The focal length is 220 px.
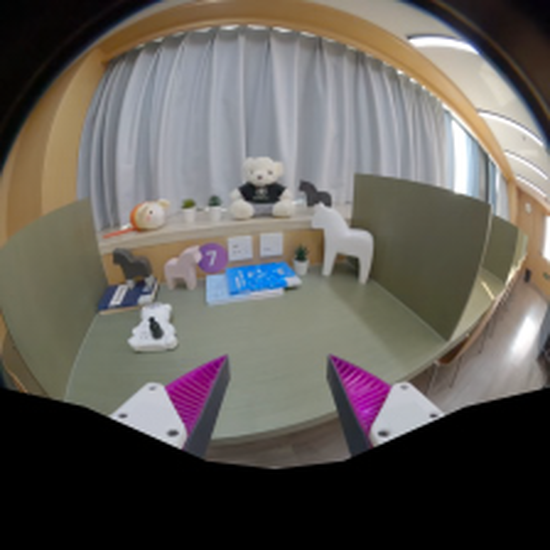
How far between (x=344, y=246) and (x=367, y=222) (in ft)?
0.445

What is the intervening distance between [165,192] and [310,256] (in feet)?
2.550

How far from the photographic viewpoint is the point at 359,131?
1102 millimetres

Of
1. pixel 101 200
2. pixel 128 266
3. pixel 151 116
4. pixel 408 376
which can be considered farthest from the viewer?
pixel 101 200

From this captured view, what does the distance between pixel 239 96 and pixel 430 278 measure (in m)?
1.151

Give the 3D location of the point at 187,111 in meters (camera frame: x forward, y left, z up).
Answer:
(0.843, 0.483, 0.895)

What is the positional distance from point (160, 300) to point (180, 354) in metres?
0.273

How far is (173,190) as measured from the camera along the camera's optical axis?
39.79 inches

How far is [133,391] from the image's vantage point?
332 mm

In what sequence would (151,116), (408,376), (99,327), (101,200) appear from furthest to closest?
(101,200)
(151,116)
(99,327)
(408,376)

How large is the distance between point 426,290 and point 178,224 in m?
0.896

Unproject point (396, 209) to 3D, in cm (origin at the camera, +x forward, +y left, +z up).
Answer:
(57.5, -37.9, 20.2)

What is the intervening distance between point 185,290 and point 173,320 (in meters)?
0.162

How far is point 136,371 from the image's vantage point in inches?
15.01

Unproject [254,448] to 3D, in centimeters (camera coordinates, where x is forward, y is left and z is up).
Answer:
(77.0, 10.3, -83.7)

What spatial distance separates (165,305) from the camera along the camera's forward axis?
21.14 inches

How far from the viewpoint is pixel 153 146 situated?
0.792 m

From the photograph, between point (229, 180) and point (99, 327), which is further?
point (229, 180)

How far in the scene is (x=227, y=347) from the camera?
48.3 cm

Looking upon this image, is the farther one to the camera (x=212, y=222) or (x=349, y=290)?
(x=212, y=222)

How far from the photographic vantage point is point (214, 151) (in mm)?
929

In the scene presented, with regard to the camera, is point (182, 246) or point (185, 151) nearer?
point (182, 246)

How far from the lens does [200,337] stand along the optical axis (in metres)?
0.508
